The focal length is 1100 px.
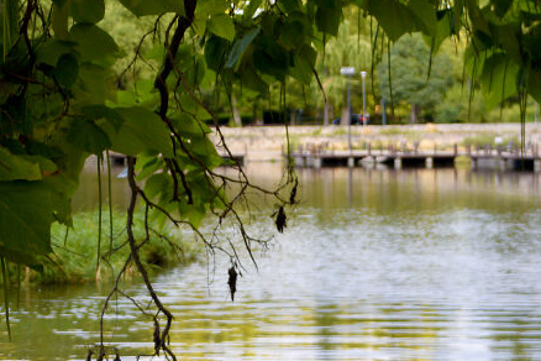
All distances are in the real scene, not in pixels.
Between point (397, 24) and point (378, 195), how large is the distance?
98.0 feet

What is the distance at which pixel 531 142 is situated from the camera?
4807cm

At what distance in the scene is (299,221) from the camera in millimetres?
24804

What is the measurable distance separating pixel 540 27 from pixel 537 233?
62.6ft

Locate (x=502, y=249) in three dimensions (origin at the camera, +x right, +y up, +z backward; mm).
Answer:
(4046, -1205, -19029)

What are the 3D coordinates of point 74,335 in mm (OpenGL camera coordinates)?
(-1929, -1530, -11179)

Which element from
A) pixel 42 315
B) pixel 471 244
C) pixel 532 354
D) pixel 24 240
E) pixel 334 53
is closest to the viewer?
pixel 24 240

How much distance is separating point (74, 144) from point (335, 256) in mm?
16968

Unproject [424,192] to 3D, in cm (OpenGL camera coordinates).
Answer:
(472, -37, -3355)

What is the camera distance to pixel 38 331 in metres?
11.4

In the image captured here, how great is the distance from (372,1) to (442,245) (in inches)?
679

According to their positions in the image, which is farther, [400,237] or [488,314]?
[400,237]

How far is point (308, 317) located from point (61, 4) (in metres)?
11.2

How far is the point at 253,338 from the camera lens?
11280 mm

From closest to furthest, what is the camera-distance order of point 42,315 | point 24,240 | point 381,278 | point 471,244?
1. point 24,240
2. point 42,315
3. point 381,278
4. point 471,244

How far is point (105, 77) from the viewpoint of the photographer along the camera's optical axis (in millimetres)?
1783

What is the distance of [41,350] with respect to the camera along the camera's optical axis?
10554 millimetres

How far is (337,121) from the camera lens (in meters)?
69.2

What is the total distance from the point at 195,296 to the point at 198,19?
37.7 ft

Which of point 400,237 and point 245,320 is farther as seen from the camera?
point 400,237

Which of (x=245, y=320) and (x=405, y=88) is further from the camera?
(x=405, y=88)

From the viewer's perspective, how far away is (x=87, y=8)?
1.62 m

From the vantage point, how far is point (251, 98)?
371 cm
